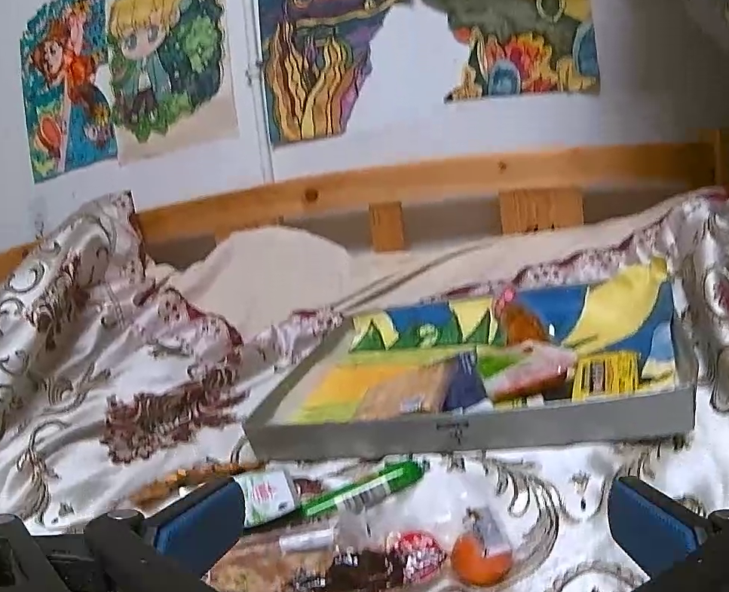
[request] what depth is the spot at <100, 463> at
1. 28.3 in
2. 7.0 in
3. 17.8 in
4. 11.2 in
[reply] 3. 17.8 in
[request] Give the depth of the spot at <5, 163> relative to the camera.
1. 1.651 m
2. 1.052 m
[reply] 2. 1.052 m
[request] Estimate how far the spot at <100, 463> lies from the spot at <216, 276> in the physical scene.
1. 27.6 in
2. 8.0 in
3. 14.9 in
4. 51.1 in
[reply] 3. 14.9 in
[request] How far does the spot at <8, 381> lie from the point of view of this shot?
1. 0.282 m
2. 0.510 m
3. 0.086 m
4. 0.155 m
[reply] 2. 0.510 m
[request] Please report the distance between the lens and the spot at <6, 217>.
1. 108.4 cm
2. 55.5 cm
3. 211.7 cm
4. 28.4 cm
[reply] 1. 108.4 cm
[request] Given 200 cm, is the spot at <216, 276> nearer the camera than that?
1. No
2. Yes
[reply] 2. Yes
